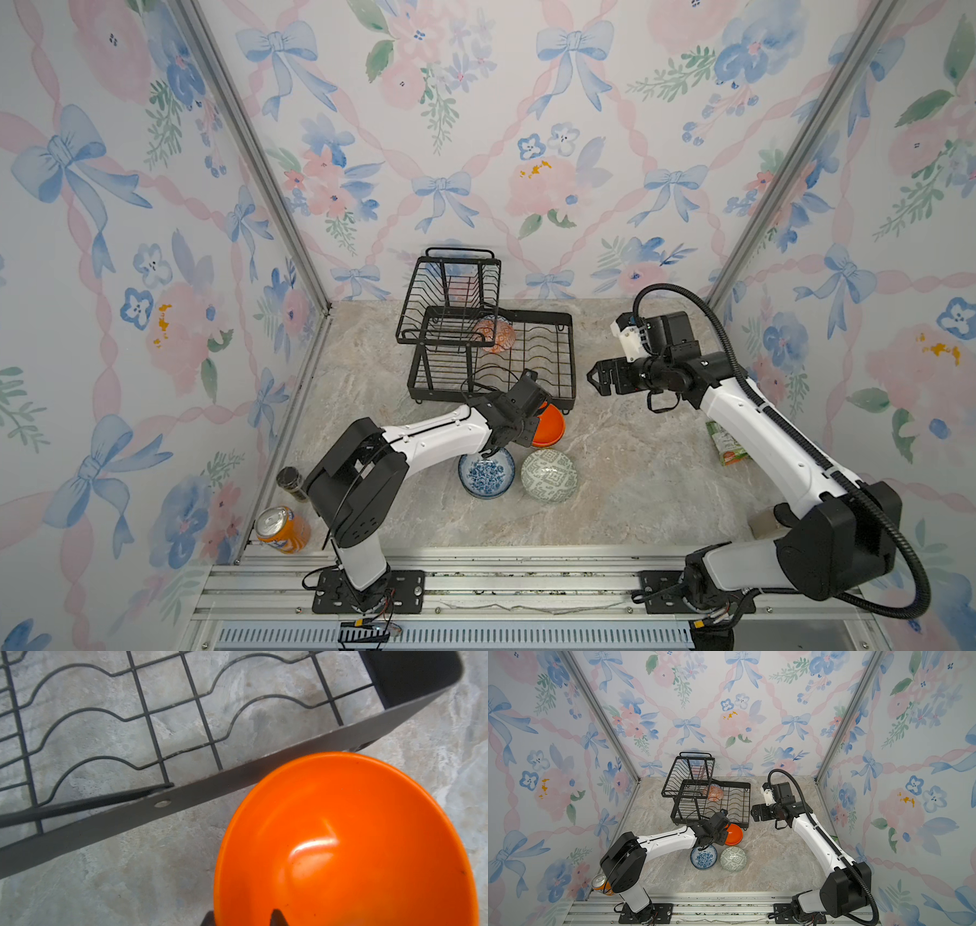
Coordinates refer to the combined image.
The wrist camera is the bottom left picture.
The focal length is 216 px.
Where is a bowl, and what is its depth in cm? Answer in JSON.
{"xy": [357, 867], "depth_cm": 12.1}
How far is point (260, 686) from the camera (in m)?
0.174
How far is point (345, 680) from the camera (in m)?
0.177
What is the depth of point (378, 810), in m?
0.113
